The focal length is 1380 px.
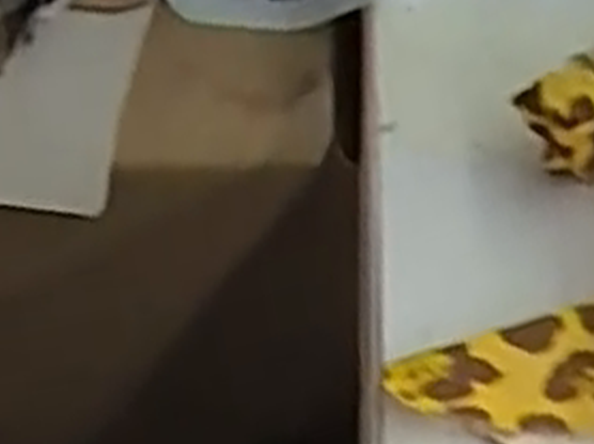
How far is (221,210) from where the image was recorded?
1.507ft

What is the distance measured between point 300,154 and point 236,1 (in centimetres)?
7.2

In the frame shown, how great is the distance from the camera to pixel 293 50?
1.565 feet

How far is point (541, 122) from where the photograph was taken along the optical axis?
38.9cm

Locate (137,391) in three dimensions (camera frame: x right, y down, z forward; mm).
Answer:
(-64, 68, 552)

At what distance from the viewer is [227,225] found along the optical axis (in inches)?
18.36

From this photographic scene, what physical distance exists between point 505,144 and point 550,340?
0.076 m

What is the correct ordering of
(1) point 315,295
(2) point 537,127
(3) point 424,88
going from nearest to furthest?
(2) point 537,127
(3) point 424,88
(1) point 315,295

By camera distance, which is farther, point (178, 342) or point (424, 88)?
point (178, 342)

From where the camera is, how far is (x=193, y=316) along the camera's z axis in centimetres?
51.5

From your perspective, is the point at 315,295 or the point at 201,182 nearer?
the point at 201,182

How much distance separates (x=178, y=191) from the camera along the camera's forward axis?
45.3 cm

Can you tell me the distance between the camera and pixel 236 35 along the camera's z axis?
48.8 centimetres

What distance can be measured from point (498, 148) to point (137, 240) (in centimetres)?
13.0

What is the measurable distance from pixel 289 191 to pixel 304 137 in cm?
1.9

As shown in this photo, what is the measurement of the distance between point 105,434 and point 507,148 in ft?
0.788

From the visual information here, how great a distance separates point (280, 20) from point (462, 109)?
8.7 cm

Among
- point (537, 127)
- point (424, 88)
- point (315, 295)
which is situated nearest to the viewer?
point (537, 127)

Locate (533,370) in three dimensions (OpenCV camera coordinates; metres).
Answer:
(0.062, 0.039, 0.360)

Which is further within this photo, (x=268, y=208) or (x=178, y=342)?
(x=178, y=342)

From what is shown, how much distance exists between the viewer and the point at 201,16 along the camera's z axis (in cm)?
49.4

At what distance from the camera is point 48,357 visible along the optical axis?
0.540 metres

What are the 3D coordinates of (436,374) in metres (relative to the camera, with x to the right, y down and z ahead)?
(0.036, 0.039, 0.354)
